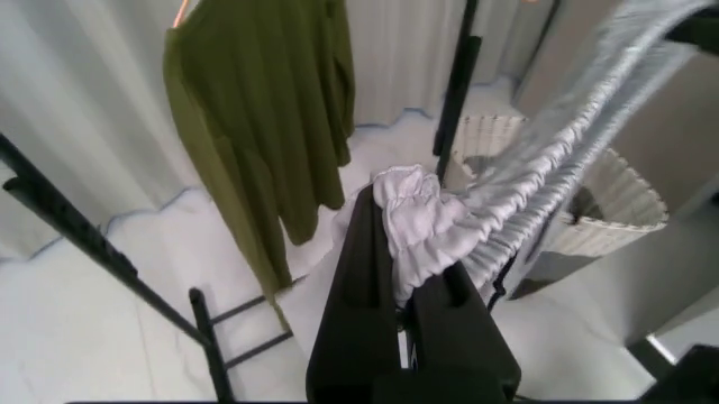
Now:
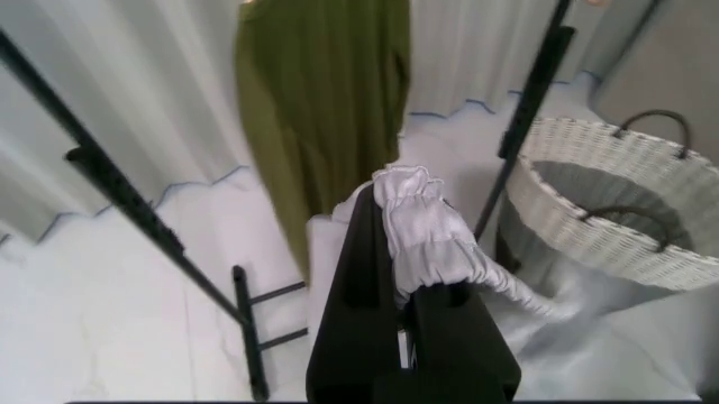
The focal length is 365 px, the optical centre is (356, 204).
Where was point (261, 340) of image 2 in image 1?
[226, 359]
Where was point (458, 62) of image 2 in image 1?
[392, 72]
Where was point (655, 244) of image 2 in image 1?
[570, 217]
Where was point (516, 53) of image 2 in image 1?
[442, 61]
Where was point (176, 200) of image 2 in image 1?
[123, 231]
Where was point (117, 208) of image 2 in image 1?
[63, 235]
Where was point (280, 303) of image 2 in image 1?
[241, 320]
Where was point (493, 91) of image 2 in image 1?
[429, 98]
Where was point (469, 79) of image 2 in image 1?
[403, 87]
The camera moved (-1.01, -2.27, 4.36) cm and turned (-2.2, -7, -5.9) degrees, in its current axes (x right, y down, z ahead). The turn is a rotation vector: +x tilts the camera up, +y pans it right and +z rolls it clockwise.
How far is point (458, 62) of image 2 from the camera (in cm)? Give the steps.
In image 1: (392, 72)
Lens distortion: small
Corrected for the turn = (392, 72) rotated by (2.2, 7, 5.9) degrees = (453, 60)
Disparity in x = 453 - 458 = -5 px, too small to triangulate
Estimated depth: about 132.9 cm
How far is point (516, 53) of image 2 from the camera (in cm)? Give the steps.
In image 1: (442, 61)
Lens distortion: small
Corrected for the turn = (442, 61) rotated by (2.2, 7, 5.9) degrees = (509, 51)
Disparity in x = 509 - 516 = -7 px, too small to triangulate
Estimated depth: about 134.1 cm
